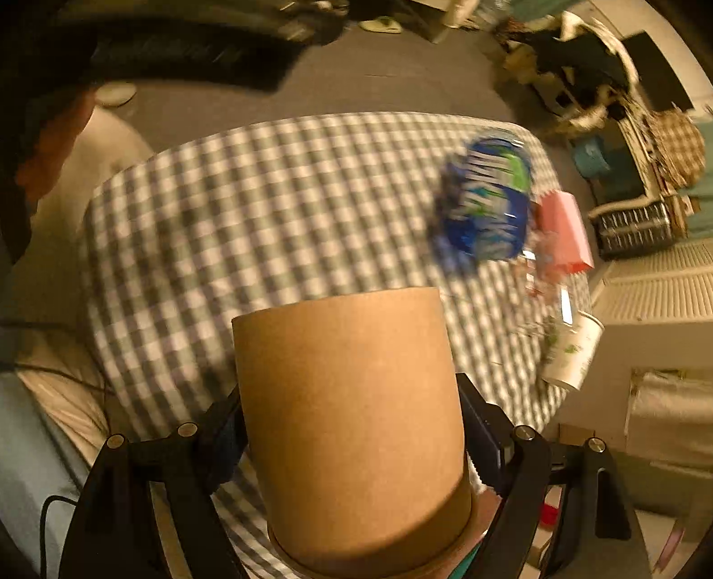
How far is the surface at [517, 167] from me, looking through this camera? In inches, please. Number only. 7.2
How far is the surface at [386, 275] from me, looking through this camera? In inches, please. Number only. 7.9
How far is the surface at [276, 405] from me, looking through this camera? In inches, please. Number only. 2.5
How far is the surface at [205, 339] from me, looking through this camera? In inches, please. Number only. 5.8
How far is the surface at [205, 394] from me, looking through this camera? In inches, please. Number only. 5.6
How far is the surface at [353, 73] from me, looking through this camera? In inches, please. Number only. 32.7
